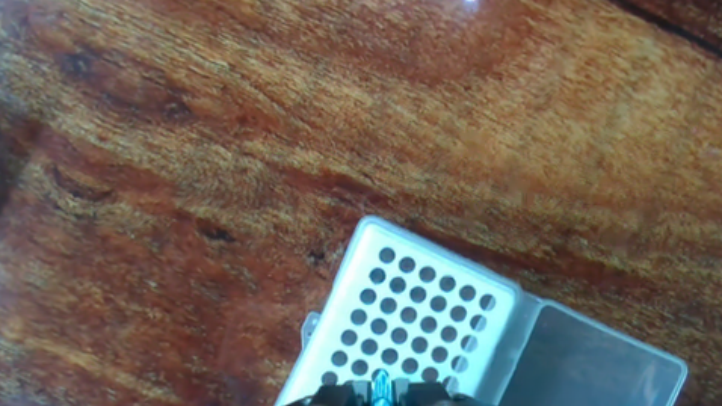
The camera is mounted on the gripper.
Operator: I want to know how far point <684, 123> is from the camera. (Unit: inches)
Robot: 14.8 in
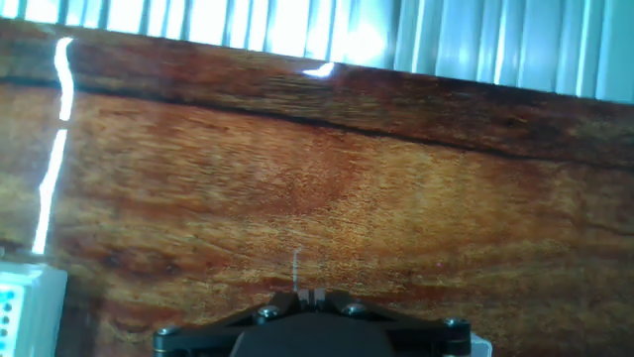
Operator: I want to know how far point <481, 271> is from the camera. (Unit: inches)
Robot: 16.8 in
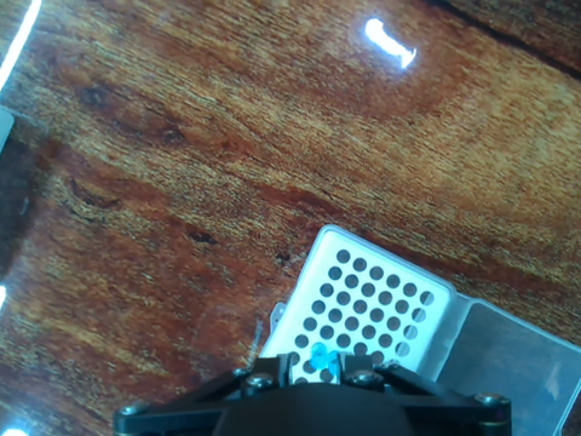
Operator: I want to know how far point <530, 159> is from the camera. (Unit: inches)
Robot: 14.2 in
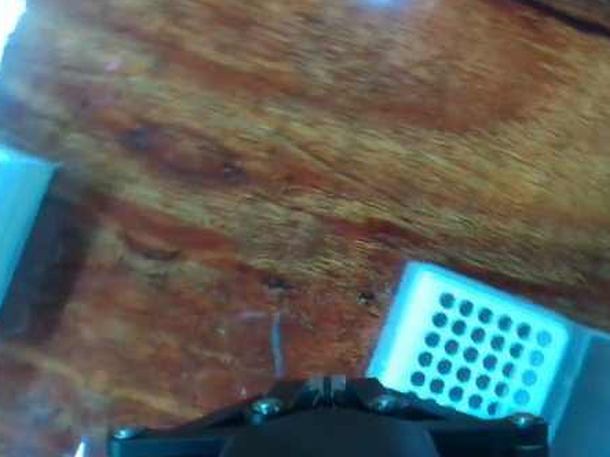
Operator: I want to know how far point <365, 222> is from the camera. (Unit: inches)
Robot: 14.6 in
